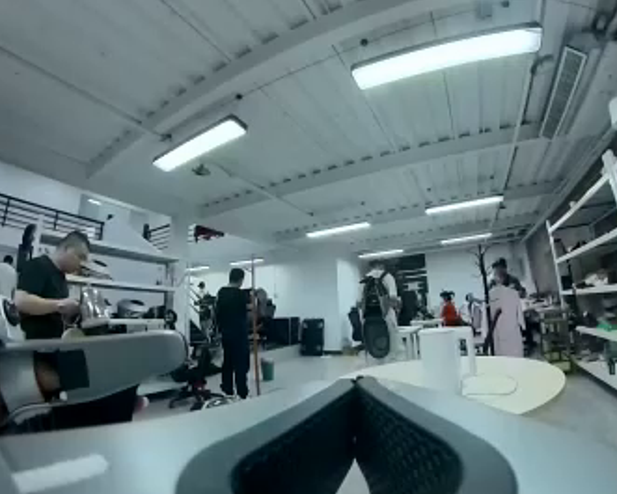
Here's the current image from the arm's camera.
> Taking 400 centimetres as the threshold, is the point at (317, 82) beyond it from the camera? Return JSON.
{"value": false}
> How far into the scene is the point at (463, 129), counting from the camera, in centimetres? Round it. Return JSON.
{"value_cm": 265}
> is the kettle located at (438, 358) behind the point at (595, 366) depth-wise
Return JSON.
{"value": false}
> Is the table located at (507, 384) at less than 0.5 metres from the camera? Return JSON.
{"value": false}
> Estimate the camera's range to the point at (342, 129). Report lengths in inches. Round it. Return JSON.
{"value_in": 111}
